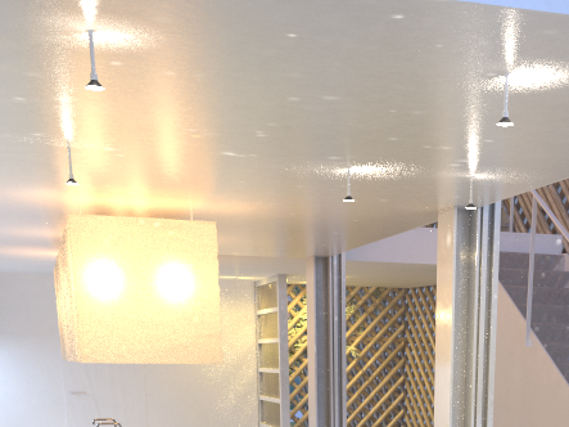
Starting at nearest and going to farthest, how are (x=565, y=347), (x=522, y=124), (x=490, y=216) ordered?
(x=522, y=124), (x=490, y=216), (x=565, y=347)

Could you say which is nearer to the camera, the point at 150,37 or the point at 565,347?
the point at 150,37

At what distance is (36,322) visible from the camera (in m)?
7.02

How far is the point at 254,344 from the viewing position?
7.30m

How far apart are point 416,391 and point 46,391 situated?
2.41 m

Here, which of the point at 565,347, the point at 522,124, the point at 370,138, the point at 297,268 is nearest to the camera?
the point at 522,124

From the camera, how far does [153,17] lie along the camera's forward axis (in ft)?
6.03

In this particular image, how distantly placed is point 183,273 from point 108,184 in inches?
13.8

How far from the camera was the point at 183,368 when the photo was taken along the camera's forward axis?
718cm

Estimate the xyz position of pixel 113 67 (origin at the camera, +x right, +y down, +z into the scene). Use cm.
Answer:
(-28, -21, 213)

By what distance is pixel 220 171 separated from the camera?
3.16 metres

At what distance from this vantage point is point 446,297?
368 cm

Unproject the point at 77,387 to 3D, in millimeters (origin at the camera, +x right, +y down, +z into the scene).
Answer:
(-1305, 1004, 7021)

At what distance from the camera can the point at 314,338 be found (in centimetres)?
542

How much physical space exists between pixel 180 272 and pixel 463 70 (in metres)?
1.74

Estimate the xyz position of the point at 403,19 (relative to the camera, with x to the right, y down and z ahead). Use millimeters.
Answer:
(176, -252, 1795)

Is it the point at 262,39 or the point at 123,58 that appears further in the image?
the point at 123,58

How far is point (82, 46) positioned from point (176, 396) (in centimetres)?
531

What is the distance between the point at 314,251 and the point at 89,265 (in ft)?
6.00

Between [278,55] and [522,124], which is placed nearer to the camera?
[278,55]

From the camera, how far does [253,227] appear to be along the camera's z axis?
437cm

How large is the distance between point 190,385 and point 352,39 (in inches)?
215

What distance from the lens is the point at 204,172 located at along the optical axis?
10.4ft
